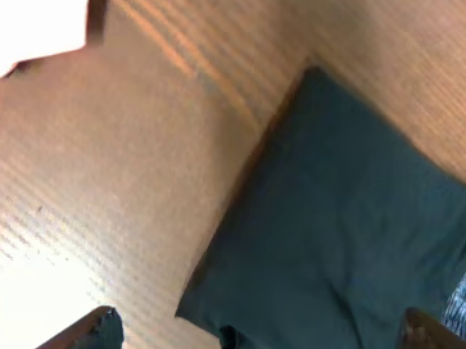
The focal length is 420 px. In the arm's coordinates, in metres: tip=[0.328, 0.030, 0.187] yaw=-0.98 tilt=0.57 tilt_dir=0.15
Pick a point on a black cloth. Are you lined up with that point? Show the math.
Black cloth: pixel (354, 231)
Spot straight below the gripper: (177, 244)
Offset right in the picture: about 0.132 m
Offset up in the picture: about 0.008 m
Picture right, in the arm's axes = (cos(yaw), sin(yaw)) = (cos(-0.98), sin(-0.98)) = (0.557, -0.830)
Picture up, in the arm's axes = (-sin(yaw), cos(yaw)) = (0.830, 0.557)
Move = offset right * picture right + offset up * picture up = 0.132 * (0.557, -0.830) + 0.008 * (0.830, 0.557) = (0.080, -0.105) m
New position = tip + move = (0.328, 0.030) + (0.080, -0.105) = (0.408, -0.075) m
Length of the move = sqrt(0.080^2 + (-0.105)^2) = 0.132 m
Lined up (within 0.02 m)? 0.132 >= 0.02, so no
